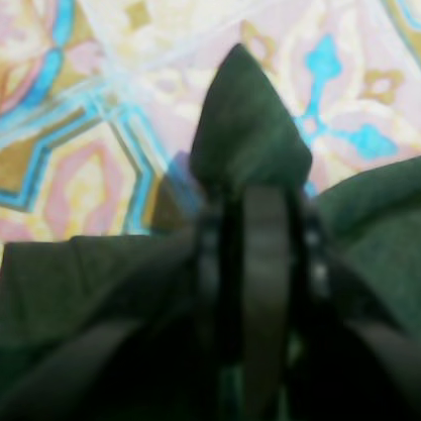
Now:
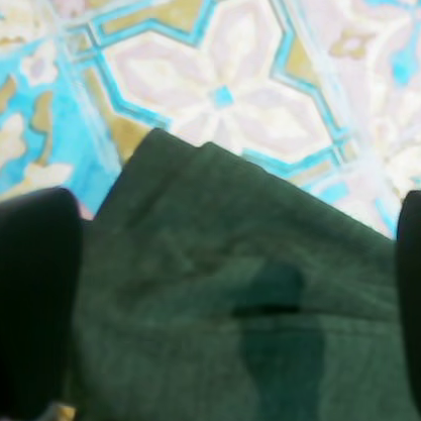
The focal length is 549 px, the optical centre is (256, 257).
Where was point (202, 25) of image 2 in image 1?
[33, 181]
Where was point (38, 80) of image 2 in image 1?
out of view
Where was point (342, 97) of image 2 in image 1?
hidden
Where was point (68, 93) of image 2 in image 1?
out of view
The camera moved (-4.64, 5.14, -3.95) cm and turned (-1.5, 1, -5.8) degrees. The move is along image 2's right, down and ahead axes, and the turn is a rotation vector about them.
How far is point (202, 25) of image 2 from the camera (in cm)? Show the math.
In image 1: (33, 181)
Lens distortion: small
Without the rotation = (33, 181) rotated by (1.5, -1, 5.8) degrees = (30, 143)
Disparity in x = 30 − 202 = -172 px
Pixels from centre = 30 − 256 = -226 px
Depth = (focal length × move right − pixels from centre × move ahead) ÷ disparity = (549 × (-4.64) − (-226) × (-3.95)) ÷ (-172) = (-2547.36 − 892.7) ÷ (-172) = -3440.06 ÷ (-172) = 20.0 cm
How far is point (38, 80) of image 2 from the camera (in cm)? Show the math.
In image 1: out of view, so can't triangulate
Depth ≈ 18.5 cm
